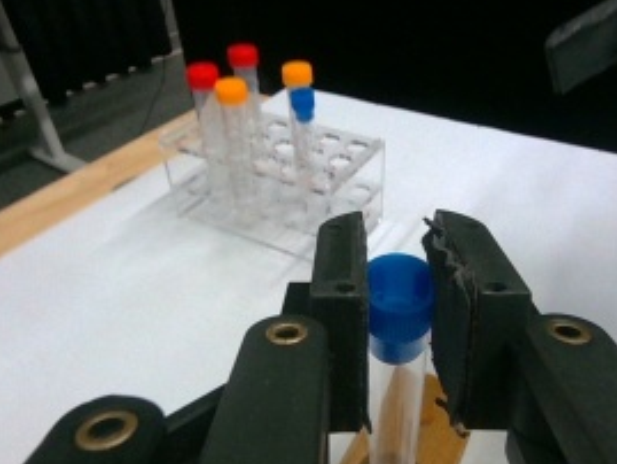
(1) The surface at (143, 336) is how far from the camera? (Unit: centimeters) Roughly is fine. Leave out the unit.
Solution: 33
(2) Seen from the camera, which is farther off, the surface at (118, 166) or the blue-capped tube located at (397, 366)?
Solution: surface at (118, 166)
